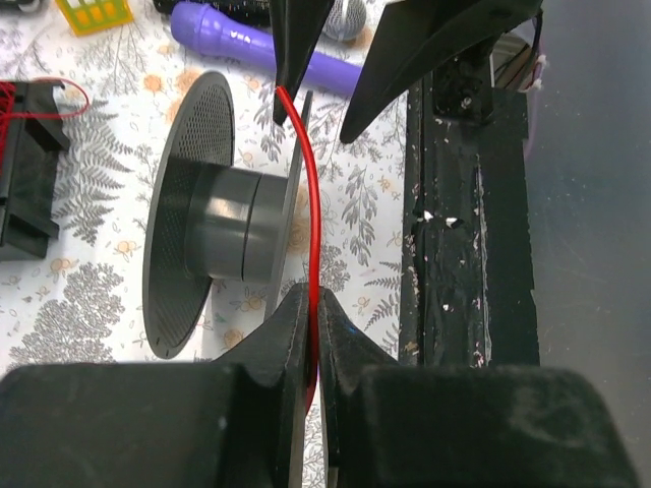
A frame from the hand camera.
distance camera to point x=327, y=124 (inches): 17.2
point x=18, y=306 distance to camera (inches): 13.7
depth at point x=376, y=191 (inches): 16.6
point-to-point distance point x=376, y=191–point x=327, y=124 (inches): 3.7
